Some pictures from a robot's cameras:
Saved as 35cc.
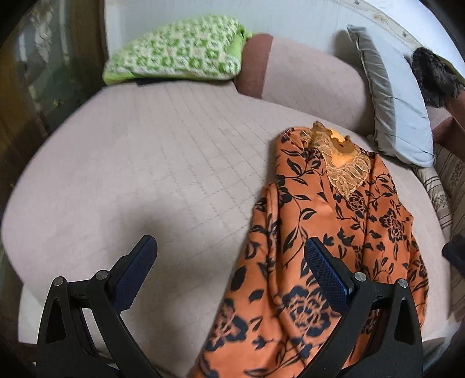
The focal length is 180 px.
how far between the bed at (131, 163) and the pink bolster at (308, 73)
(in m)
0.570
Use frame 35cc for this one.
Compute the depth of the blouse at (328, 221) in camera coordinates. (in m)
0.212
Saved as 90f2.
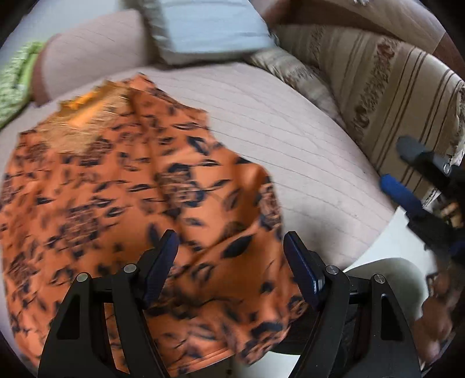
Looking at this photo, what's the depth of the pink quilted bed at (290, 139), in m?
0.320
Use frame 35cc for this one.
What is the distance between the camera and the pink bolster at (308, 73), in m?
0.448
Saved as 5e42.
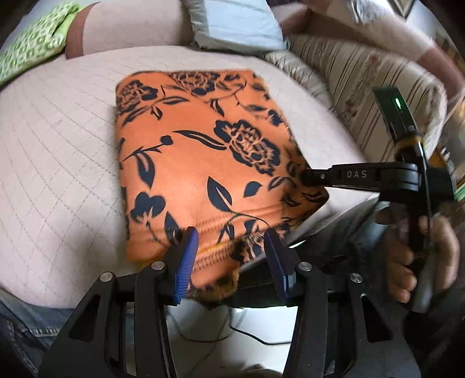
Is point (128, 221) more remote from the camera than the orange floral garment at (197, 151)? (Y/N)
N
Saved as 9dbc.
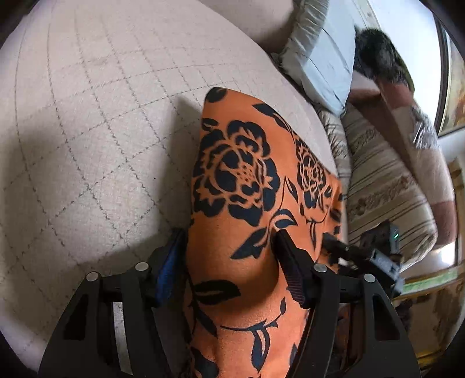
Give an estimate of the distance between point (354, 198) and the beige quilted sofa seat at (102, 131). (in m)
0.702
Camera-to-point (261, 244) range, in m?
0.095
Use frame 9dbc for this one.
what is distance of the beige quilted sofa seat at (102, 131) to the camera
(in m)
0.097
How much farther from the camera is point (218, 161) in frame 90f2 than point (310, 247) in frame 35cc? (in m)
0.126
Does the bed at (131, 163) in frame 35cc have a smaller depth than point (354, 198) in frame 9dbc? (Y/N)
Y
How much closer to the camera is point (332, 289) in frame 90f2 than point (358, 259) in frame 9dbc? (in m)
0.125
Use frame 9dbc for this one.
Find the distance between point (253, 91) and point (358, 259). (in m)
0.313
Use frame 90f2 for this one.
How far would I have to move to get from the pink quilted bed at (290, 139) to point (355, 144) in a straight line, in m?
0.213
